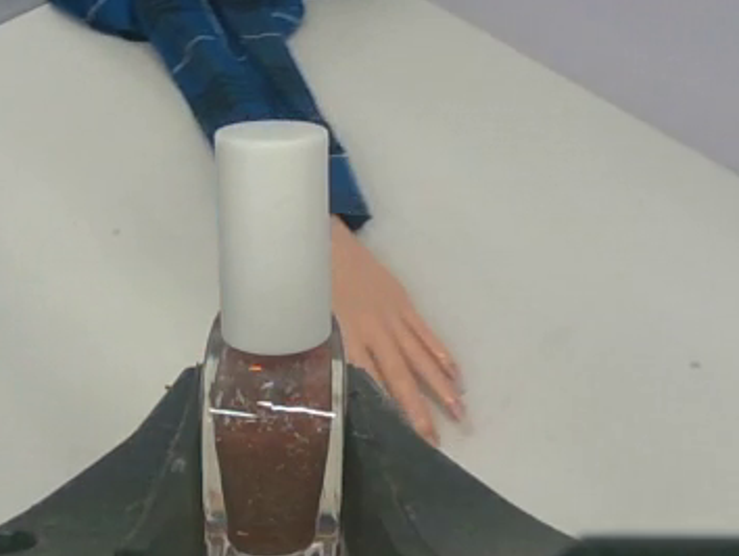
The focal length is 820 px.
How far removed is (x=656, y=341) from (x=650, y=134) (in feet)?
0.751

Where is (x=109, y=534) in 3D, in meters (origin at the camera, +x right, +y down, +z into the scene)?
(-0.025, 0.024, 0.075)

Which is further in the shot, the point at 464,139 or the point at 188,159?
the point at 464,139

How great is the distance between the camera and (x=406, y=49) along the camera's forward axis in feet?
2.619

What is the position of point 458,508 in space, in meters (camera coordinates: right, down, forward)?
(0.009, 0.024, 0.085)

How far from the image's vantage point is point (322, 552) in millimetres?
119

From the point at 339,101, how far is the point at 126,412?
0.356 metres

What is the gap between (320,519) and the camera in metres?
0.117

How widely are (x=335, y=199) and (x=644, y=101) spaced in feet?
1.055

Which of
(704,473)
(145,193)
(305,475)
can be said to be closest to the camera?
(305,475)

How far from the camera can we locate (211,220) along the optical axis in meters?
0.635

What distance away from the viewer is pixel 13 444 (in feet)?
1.637

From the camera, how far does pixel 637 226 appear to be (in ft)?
2.226

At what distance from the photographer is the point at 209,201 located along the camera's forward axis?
0.647 meters

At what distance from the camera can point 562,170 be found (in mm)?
711

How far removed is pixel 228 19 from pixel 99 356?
0.357m

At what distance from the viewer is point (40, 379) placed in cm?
53.0

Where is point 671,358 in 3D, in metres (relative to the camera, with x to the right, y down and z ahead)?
(0.211, 0.057, 0.599)

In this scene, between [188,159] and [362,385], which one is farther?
[188,159]

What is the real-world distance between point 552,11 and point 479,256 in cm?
27.2

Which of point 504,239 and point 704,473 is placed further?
point 504,239

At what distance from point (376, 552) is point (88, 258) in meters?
0.561

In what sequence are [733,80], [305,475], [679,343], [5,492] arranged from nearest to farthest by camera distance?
[305,475], [5,492], [679,343], [733,80]
